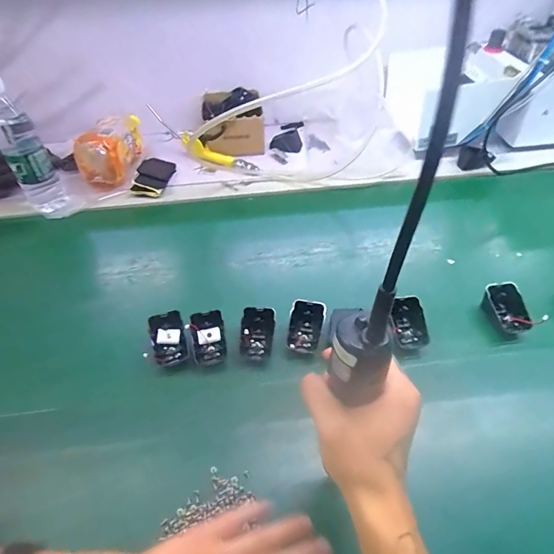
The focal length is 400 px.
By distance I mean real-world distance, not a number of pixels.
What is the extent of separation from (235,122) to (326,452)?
2.209ft

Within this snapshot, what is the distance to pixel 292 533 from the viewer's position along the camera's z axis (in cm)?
33.3

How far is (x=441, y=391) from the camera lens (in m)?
0.486

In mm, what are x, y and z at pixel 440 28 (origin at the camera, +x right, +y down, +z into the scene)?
(364, -554, 890)

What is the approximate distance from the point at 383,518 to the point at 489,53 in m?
0.932

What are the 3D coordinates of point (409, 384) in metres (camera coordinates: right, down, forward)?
(0.098, 0.079, 0.295)

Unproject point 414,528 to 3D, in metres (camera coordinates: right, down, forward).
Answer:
(0.094, 0.170, 0.271)

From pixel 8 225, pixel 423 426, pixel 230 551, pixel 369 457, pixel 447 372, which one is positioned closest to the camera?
pixel 369 457

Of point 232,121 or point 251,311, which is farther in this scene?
point 232,121

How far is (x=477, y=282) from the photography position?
0.607 metres

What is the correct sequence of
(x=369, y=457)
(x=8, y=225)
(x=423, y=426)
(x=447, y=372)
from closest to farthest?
(x=369, y=457) → (x=423, y=426) → (x=447, y=372) → (x=8, y=225)

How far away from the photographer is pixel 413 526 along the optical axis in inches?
10.62

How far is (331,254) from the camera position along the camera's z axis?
0.737m

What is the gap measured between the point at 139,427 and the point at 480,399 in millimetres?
568

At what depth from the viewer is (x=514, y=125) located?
0.809m

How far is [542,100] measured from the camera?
30.23 inches

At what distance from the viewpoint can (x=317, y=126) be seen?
3.089ft

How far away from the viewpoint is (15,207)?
2.375ft

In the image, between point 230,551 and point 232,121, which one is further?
point 232,121

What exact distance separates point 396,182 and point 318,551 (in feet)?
2.055

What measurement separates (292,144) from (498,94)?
1.312 ft

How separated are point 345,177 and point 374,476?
0.575 m

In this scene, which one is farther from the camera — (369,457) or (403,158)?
(403,158)
